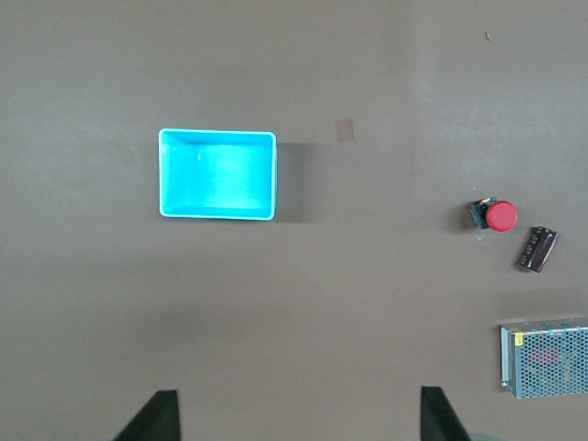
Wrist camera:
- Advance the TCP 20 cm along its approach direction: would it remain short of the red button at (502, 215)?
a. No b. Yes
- b
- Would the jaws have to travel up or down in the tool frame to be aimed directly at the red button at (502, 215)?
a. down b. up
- b
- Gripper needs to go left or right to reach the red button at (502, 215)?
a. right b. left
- a
